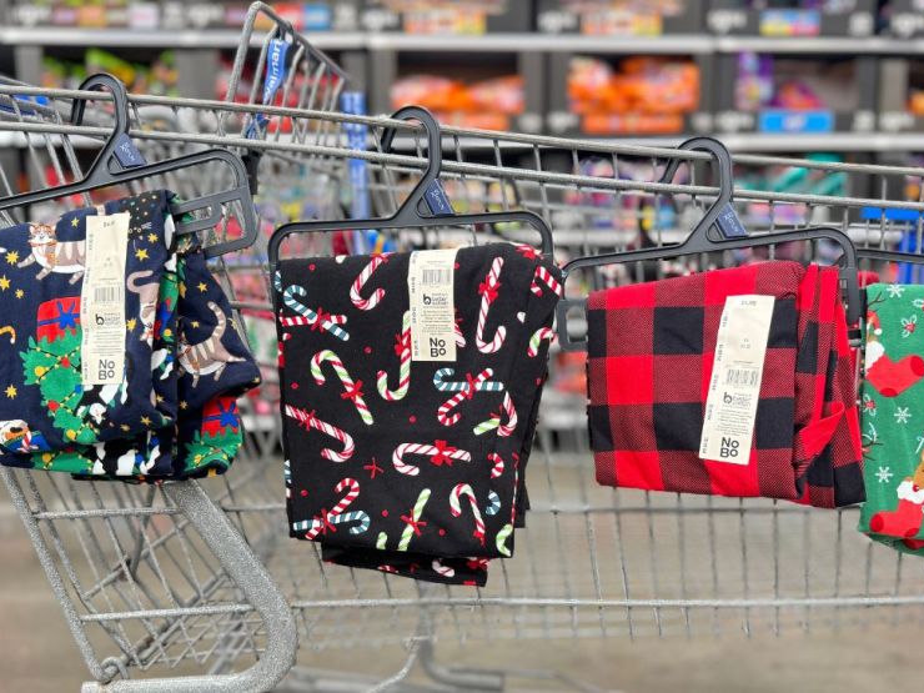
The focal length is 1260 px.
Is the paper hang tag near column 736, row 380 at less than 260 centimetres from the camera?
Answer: yep
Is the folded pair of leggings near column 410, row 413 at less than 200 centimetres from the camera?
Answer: yep
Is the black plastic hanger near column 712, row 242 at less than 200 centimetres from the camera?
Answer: yep
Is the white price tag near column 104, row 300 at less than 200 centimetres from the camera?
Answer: yep
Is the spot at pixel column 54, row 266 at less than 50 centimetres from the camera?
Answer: nope
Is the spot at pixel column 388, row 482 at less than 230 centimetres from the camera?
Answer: yep
